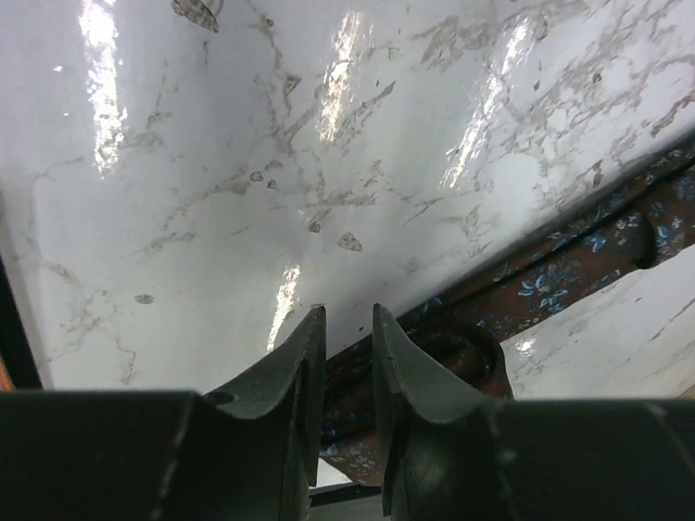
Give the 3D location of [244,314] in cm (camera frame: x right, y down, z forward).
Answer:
(-4.2, 2.0, 16.5)

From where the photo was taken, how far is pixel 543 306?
19.3 cm

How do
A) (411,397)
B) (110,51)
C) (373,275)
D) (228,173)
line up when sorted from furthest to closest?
(373,275) → (228,173) → (110,51) → (411,397)

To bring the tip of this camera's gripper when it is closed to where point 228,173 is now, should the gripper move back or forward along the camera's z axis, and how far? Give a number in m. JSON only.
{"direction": "back", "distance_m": 0.024}

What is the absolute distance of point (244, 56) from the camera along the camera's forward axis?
0.347 feet

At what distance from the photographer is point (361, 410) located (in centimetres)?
17.9

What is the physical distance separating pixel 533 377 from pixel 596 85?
7.58 inches

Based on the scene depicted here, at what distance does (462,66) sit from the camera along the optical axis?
0.403 feet

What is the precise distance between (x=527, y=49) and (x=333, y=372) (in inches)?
5.76

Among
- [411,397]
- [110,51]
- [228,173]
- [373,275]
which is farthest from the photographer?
[373,275]

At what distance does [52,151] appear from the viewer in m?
0.108

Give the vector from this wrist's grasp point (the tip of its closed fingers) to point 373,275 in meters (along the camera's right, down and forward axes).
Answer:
(0.009, -0.014, 0.021)

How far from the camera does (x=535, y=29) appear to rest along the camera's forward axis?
121 millimetres

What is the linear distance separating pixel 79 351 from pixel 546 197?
18.7 centimetres

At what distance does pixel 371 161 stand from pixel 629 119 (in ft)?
0.322

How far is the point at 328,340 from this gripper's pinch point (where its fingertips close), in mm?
45

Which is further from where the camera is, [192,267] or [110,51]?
[192,267]

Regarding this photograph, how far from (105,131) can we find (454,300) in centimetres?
14.2

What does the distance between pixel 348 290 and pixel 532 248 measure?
0.258 feet

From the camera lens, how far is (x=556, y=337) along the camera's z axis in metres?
0.246

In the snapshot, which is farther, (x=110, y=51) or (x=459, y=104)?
(x=459, y=104)

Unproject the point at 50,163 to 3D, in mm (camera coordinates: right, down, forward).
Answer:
(-79, -26, 110)

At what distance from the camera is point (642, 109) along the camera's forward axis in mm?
151

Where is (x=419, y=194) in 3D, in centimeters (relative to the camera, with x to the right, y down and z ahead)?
(2.3, -2.4, 15.0)

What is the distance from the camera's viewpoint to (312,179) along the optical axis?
13.4cm

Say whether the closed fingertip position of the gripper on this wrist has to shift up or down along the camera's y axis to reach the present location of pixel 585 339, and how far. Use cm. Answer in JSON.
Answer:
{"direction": "down", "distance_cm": 2.8}
